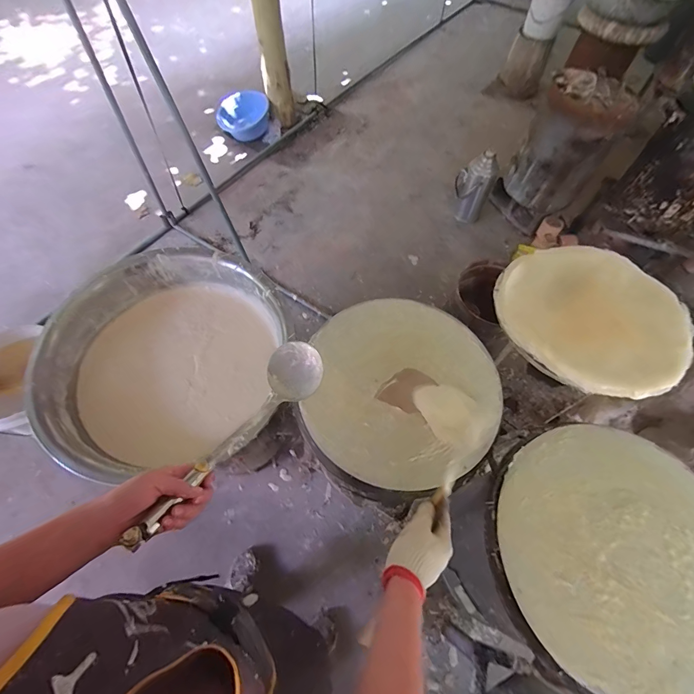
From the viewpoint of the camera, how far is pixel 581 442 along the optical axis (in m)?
0.645

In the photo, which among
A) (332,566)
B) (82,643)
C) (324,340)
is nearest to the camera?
(82,643)

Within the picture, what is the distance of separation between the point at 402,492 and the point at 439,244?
1.706m

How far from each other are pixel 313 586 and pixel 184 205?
197.4cm

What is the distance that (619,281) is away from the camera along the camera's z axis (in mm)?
800

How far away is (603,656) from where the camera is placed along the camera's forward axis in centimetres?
50.2

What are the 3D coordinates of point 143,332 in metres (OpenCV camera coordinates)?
(-0.519, -0.037, 0.922)

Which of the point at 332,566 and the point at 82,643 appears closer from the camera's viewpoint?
the point at 82,643

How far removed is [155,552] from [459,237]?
6.665 ft

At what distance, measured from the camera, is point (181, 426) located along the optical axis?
851 mm

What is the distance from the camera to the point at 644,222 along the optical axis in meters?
1.722

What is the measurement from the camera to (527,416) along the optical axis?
101.9 cm

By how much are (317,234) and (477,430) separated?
1.536 meters

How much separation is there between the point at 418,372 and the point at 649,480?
424 millimetres

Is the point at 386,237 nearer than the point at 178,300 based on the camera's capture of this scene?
No

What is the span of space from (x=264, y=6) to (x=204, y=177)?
945 millimetres

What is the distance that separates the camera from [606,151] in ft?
5.884

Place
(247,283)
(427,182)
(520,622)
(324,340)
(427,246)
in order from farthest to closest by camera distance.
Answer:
(427,182) → (427,246) → (247,283) → (324,340) → (520,622)

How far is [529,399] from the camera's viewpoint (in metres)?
0.964

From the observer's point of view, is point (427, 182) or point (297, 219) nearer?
point (297, 219)

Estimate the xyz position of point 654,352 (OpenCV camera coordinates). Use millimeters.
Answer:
(614, 12, 720)

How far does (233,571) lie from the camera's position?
3.960ft

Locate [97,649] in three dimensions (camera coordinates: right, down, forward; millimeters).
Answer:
(-178, 215, 257)
